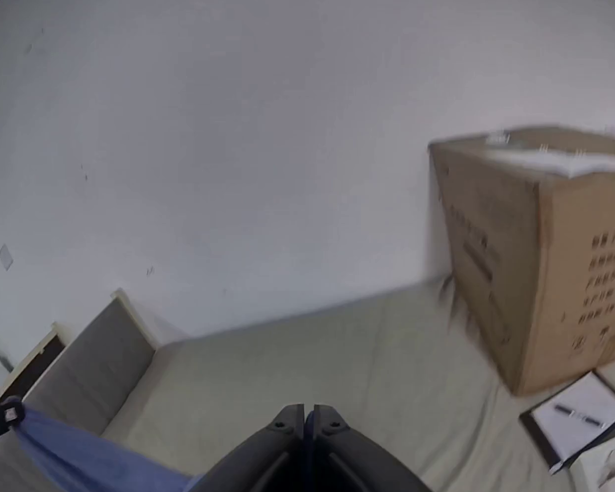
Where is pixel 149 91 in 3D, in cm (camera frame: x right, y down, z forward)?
(-58.5, -61.1, 88.1)

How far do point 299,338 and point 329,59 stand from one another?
3.225 ft

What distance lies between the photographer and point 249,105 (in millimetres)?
891

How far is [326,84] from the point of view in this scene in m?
0.842

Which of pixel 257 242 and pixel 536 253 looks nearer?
pixel 536 253

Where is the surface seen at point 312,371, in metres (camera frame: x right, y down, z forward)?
(0.018, 0.391, 0.824)

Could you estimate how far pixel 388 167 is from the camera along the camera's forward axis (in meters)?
0.930

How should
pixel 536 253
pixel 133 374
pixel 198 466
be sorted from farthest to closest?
pixel 133 374 > pixel 198 466 > pixel 536 253

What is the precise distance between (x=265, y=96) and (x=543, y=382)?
1144 millimetres

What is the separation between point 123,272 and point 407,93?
4.708 ft

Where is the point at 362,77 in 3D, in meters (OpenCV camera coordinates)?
(0.176, -0.555, 0.819)

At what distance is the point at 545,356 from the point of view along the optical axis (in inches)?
16.81

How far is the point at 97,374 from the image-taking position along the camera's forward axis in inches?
36.31

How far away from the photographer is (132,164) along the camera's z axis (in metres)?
0.998

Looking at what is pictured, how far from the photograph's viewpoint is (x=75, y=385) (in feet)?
2.611

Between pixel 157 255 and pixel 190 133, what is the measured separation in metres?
0.553

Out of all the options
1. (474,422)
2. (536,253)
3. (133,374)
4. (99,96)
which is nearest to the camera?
(536,253)

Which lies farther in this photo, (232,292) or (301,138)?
(232,292)

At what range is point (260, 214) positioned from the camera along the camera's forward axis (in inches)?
41.07

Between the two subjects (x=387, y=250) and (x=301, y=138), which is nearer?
(x=301, y=138)

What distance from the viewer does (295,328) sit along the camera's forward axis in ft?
3.524

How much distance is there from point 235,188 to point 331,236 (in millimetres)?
396

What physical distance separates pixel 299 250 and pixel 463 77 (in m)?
0.872
